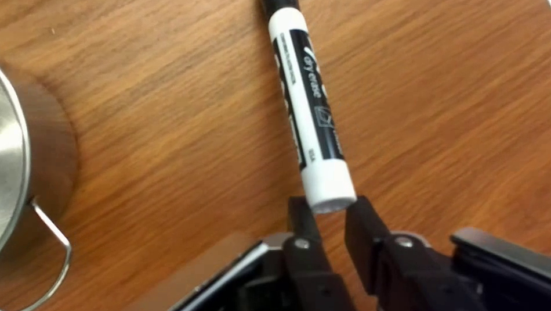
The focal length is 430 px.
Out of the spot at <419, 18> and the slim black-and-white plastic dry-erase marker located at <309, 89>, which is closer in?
the slim black-and-white plastic dry-erase marker located at <309, 89>
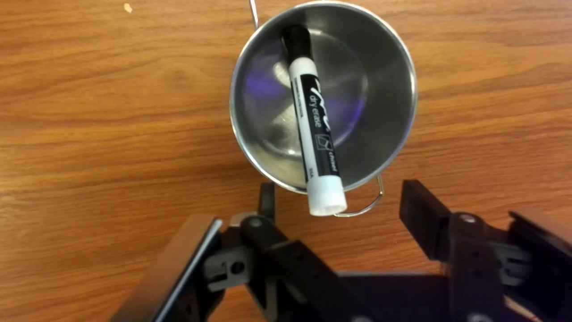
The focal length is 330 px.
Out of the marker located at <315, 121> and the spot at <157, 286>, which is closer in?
the spot at <157, 286>
